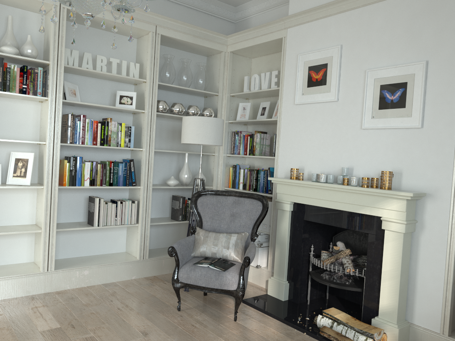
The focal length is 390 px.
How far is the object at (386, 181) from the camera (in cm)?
304.6
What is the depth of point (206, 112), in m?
4.745
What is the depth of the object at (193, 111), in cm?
468.0
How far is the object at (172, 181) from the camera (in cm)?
453.1
